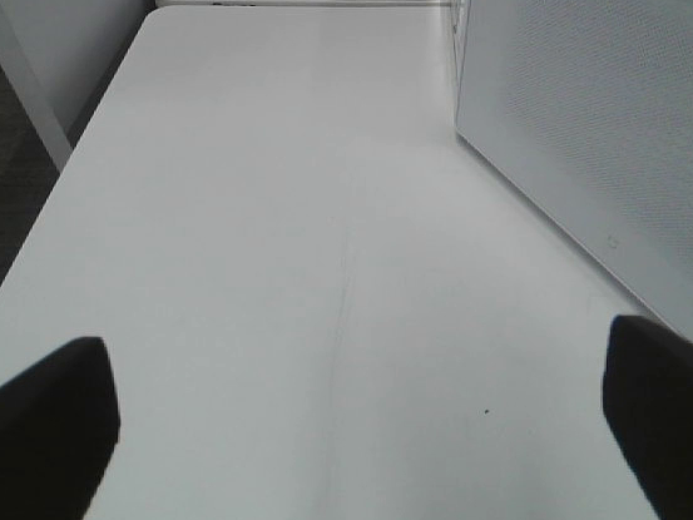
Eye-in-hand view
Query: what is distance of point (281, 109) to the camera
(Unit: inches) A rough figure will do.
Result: 23 inches
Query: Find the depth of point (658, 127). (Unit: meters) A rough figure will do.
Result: 0.34 meters
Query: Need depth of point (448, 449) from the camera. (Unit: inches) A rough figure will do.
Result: 15 inches
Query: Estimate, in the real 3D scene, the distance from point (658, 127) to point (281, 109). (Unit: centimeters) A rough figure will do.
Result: 35 centimeters
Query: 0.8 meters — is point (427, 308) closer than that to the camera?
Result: yes
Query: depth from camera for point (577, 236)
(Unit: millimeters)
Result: 451 millimeters
